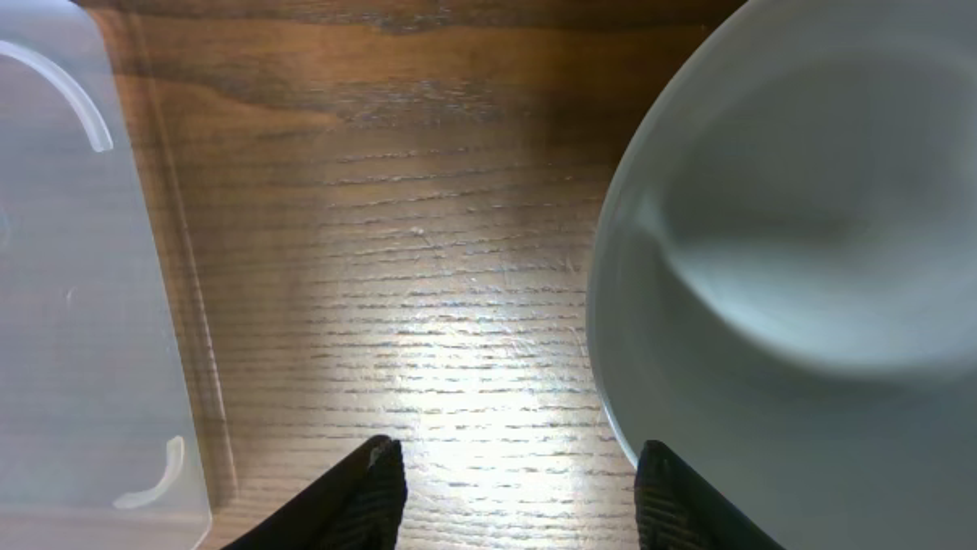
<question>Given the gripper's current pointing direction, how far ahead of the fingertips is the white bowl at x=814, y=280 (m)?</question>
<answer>Looks like 0.048 meters.</answer>
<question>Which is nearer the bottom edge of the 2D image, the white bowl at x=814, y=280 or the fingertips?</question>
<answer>The fingertips are closer to the bottom edge than the white bowl at x=814, y=280.</answer>
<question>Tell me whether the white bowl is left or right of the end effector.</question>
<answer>Right.</answer>
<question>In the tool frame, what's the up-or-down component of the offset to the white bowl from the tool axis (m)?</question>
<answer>0.019 meters up in the tool frame.</answer>
